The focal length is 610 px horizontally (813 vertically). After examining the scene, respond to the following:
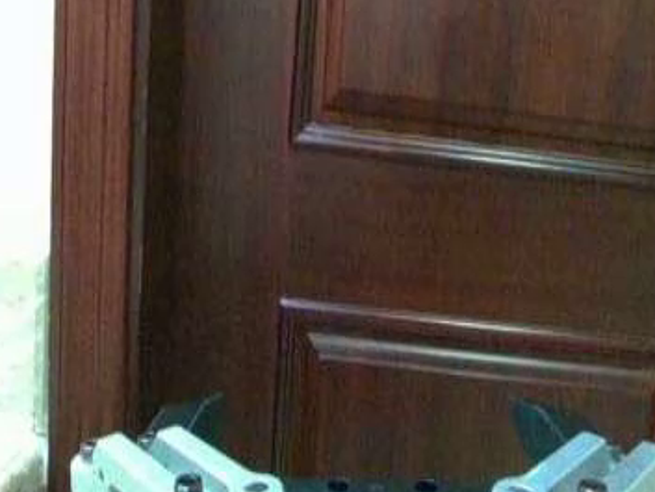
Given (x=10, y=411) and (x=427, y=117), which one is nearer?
(x=10, y=411)

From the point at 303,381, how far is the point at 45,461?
0.243 m

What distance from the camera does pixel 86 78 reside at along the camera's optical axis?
19.21 inches

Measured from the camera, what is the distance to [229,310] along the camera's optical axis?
0.620m

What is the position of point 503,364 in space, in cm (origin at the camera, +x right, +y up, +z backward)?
(18.2, -9.1, -62.0)

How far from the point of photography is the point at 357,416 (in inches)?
24.84

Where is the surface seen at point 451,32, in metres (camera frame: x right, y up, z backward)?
(0.123, 0.158, -0.584)

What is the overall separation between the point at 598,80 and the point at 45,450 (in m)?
0.575

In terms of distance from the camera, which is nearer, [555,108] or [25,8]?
[25,8]

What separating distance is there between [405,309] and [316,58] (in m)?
0.209

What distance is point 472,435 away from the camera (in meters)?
0.629

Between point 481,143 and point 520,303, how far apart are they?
129 mm

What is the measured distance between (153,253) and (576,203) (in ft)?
1.352

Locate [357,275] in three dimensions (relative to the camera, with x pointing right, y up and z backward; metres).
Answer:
(0.031, -0.022, -0.613)

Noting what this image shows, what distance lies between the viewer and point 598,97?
0.588 metres

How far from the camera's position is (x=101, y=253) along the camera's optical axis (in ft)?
1.654

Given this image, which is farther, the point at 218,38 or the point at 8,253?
the point at 218,38

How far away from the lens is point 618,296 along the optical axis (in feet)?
1.996

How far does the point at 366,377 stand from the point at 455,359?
93 millimetres

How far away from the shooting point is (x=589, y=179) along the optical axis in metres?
0.596

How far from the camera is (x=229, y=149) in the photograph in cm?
59.9
